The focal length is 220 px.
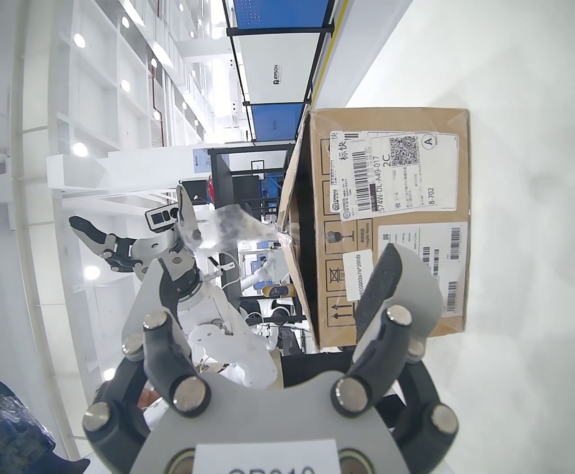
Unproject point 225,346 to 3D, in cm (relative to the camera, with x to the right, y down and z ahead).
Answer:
(-10.5, 20.6, 41.5)

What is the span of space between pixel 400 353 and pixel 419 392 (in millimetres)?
19

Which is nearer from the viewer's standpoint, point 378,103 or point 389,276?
point 389,276

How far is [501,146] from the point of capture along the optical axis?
172 millimetres

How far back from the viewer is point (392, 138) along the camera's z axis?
20.2 centimetres

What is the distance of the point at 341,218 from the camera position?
0.211m

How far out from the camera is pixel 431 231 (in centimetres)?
21.4

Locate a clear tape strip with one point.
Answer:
(229, 220)

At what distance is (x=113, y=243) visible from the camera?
261mm

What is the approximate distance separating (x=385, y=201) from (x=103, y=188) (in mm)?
4799

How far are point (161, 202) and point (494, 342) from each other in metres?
5.821

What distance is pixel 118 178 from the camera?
368.5cm

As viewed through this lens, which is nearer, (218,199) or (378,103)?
(378,103)

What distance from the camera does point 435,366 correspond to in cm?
27.8

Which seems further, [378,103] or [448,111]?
[378,103]

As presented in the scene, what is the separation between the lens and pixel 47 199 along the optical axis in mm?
3074

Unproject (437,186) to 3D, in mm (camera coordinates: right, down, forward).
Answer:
(157, -52, 208)

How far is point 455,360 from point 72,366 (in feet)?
15.323
